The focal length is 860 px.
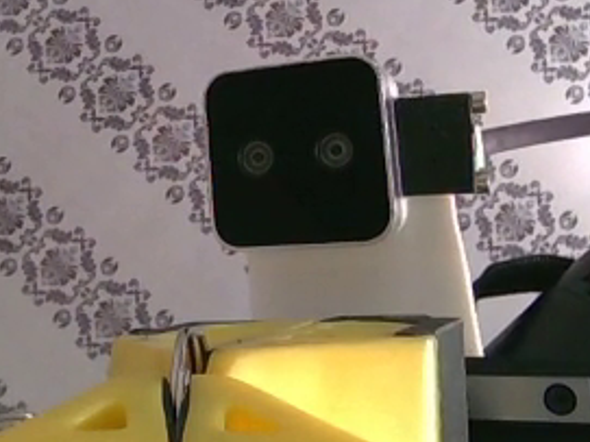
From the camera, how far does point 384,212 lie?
193 millimetres

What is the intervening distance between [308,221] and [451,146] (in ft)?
0.119

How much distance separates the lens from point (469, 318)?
0.657 ft

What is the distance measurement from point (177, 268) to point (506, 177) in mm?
266

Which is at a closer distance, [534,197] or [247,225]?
[247,225]

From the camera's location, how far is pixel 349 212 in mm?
195

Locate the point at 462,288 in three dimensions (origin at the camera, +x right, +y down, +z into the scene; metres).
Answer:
(0.036, 0.014, 0.200)

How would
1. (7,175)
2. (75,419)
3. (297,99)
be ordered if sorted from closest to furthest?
(75,419) < (297,99) < (7,175)

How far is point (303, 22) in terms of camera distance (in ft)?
2.232

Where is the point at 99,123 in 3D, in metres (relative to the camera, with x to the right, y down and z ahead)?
(-0.157, -0.078, 0.672)

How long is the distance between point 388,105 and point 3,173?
538mm

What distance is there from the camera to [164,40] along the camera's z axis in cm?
67.3

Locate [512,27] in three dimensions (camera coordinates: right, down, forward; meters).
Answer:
(0.170, -0.154, 0.692)

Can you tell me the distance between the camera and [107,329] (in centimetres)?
68.0

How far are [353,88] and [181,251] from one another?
0.500m

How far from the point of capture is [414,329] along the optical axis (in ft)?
0.443

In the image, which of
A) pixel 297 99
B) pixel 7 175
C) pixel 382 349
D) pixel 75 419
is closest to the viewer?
pixel 75 419

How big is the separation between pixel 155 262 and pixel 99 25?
19.6 centimetres

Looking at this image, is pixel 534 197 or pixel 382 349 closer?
pixel 382 349

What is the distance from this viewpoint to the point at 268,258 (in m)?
0.202

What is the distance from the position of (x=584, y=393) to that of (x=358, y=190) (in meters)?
0.059

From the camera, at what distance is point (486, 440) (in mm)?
182

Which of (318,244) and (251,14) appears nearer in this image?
(318,244)
